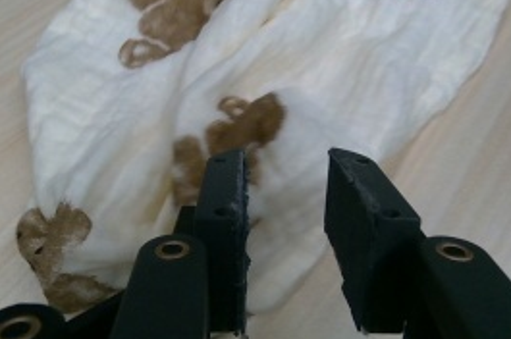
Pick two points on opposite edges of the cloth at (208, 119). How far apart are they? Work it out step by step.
Actual size: about 16.3 cm
Opposite edges: (29, 119), (427, 119)
Size in the image = 427 - 29 = 398 px
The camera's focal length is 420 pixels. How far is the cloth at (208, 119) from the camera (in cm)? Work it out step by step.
Depth = focal length * actual size / size in the image = 420 * 16.3 / 398 = 17.2 cm
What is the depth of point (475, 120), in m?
0.183
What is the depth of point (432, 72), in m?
0.195
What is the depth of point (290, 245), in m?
0.146
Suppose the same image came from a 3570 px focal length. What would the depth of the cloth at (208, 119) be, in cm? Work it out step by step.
Depth = focal length * actual size / size in the image = 3570 * 16.3 / 398 = 146.2 cm
